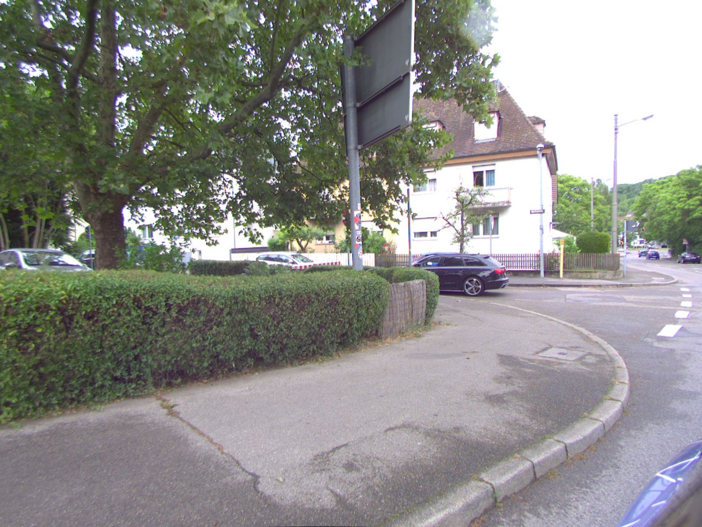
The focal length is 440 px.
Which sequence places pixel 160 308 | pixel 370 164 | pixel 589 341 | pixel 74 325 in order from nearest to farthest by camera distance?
pixel 74 325
pixel 160 308
pixel 589 341
pixel 370 164

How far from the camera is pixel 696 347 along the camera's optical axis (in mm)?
7462

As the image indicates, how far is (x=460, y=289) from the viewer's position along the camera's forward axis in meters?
17.3

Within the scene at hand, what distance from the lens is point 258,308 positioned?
4667mm

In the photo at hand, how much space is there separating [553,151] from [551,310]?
16950 millimetres

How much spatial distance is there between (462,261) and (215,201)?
8.82m

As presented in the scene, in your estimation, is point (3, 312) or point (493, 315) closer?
point (3, 312)

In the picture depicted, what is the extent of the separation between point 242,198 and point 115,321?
4.62 meters

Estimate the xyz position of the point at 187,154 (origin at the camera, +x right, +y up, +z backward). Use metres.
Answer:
(-3.30, 2.12, -8.56)

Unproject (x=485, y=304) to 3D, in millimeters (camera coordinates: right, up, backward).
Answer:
(3516, -1031, -11736)

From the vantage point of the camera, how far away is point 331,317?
545 cm

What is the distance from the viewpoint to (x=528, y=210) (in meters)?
25.8

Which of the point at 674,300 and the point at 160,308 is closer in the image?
the point at 160,308

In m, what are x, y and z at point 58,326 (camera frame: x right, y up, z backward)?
(-2.34, -0.49, -3.34)

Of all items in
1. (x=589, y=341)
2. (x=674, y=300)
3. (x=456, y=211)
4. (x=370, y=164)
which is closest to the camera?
(x=589, y=341)

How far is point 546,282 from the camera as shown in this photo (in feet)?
64.4

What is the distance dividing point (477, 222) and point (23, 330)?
2315cm

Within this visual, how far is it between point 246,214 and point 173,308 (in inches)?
317

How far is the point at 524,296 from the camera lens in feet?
49.0

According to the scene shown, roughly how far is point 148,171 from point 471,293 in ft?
37.5

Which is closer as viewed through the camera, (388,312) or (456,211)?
(388,312)

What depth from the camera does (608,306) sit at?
1233 centimetres

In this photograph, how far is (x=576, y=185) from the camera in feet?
249
